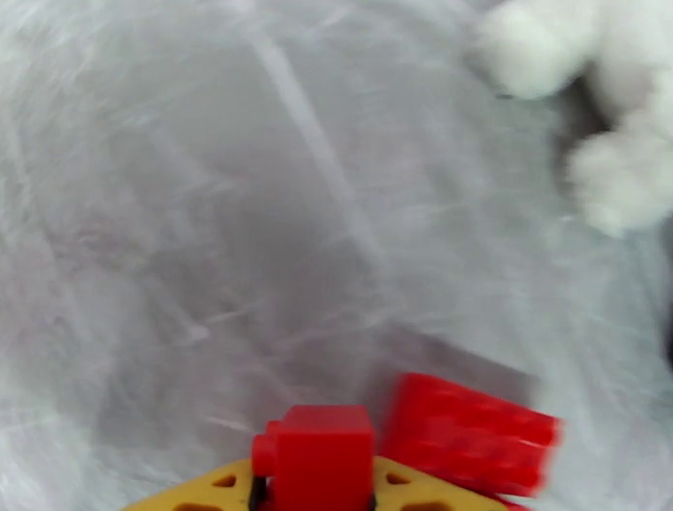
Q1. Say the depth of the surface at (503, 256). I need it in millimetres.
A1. 154 mm.

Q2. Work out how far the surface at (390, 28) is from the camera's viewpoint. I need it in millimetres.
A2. 173 mm.

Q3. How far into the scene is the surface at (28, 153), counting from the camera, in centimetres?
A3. 12.9 cm.

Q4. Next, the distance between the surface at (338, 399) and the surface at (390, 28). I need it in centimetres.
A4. 16.7 cm.

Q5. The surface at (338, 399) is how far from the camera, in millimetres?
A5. 130 mm.

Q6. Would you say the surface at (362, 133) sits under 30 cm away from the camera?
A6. Yes.

